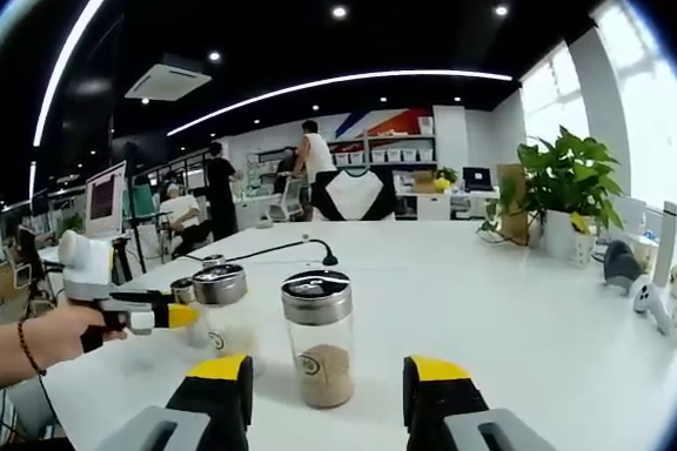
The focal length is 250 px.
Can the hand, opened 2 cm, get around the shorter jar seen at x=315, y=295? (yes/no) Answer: no
